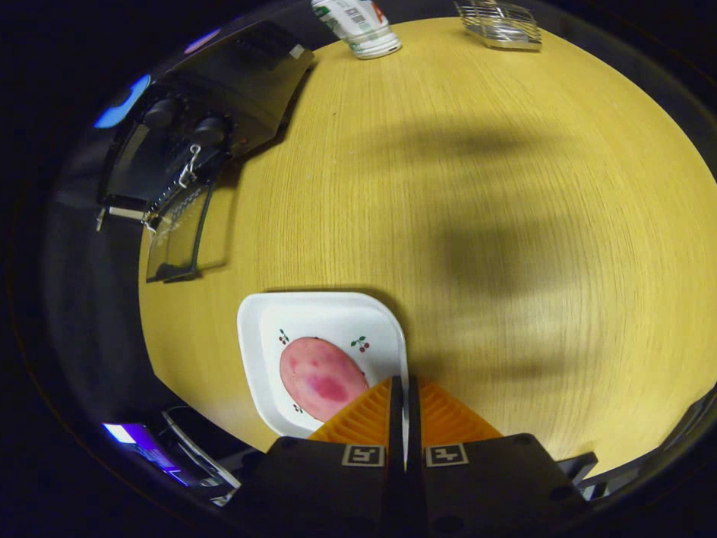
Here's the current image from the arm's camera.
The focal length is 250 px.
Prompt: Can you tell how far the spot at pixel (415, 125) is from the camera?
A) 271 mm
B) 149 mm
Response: B

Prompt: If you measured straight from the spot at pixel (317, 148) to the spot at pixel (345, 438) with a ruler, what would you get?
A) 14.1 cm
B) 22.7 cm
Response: B

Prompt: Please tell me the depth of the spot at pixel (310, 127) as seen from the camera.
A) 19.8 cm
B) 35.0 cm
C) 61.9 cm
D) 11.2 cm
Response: A

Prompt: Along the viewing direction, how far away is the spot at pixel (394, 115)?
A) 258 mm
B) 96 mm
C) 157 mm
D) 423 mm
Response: C

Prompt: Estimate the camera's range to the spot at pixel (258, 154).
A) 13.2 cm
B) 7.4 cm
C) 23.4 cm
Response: C

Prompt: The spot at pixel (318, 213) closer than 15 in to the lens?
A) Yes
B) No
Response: A

